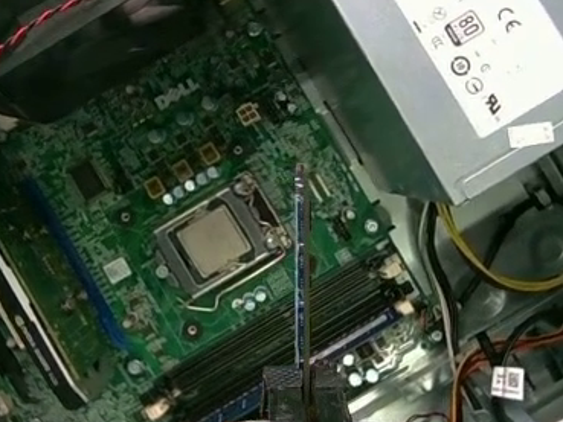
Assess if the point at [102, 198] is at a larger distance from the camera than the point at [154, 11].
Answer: Yes.
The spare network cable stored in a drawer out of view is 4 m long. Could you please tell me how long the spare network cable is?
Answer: It is 4 m long.
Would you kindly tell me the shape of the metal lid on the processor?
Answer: The processor's metal lid is roughly square.
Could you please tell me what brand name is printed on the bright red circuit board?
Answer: The circuit board is actually green, and the name printed on it is DELL.
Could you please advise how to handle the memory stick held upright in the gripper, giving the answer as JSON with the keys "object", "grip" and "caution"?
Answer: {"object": "memory stick", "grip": "Hold it gently by its edges", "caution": "Avoid touching the contacts or bending the board, and guard against static"}
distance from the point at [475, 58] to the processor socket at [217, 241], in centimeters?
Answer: 18.6 centimeters.
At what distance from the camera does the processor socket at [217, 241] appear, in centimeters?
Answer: 34.3 centimeters.
